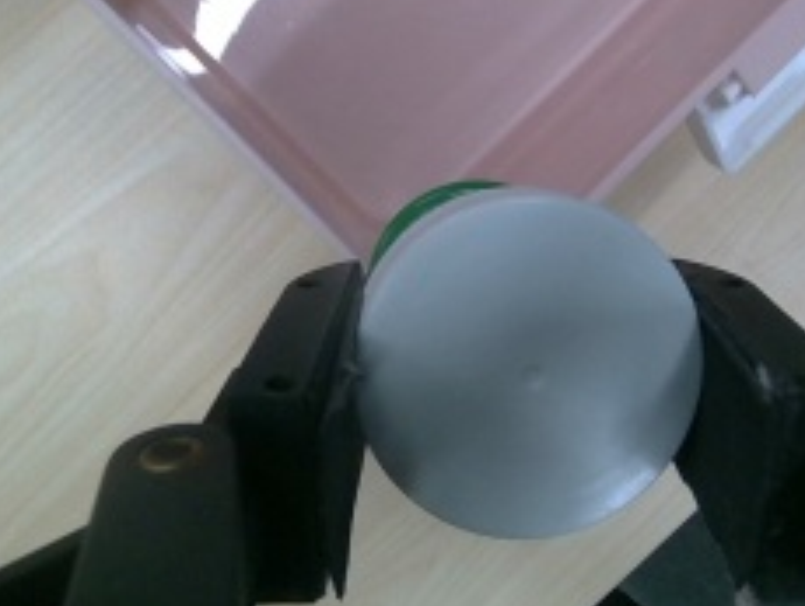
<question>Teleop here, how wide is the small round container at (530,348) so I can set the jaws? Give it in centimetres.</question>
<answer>4.0 cm.</answer>
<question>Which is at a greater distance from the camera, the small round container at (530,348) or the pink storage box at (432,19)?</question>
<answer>The pink storage box.</answer>
